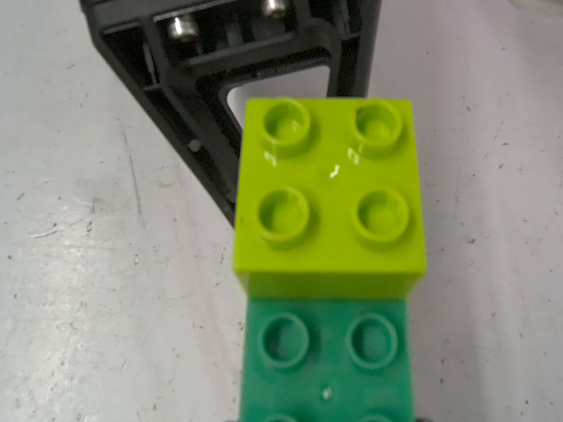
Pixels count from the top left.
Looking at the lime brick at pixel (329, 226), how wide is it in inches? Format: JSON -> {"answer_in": 1.2}
